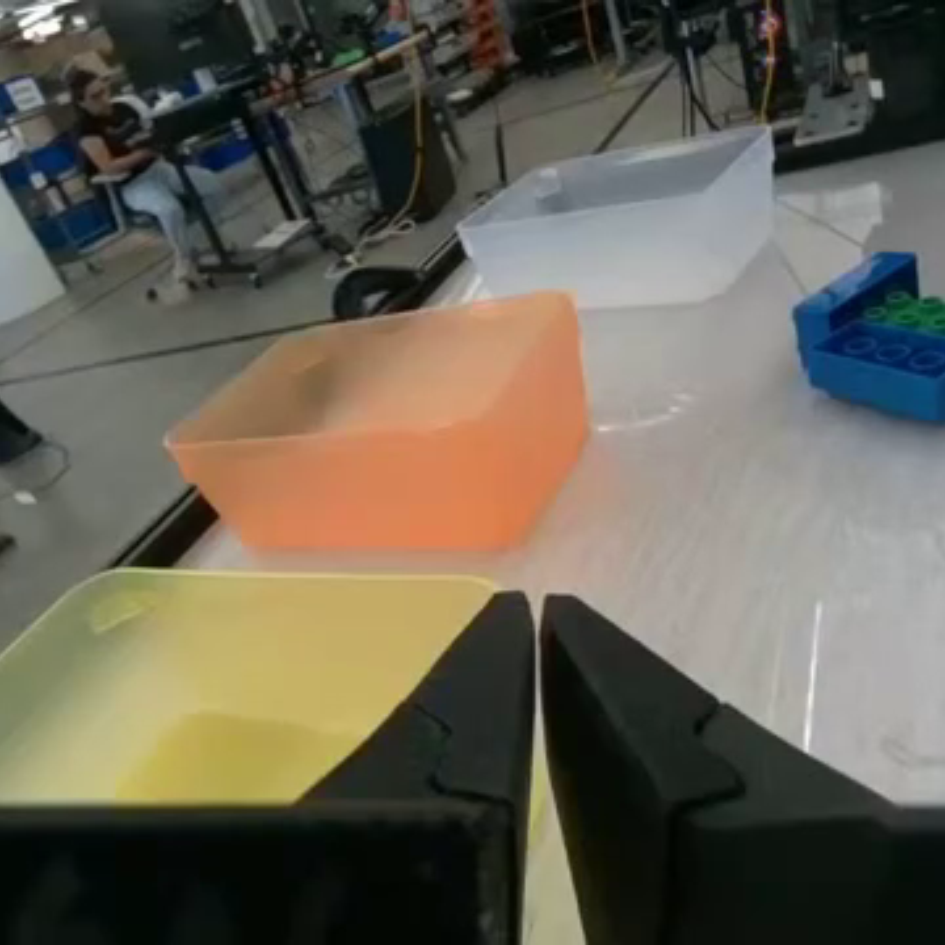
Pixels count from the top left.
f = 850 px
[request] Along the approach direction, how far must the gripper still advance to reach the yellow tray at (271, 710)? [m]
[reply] ~0.18 metres
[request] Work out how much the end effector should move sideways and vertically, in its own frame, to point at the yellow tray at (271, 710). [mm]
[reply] 82 millimetres to the left; 136 millimetres down
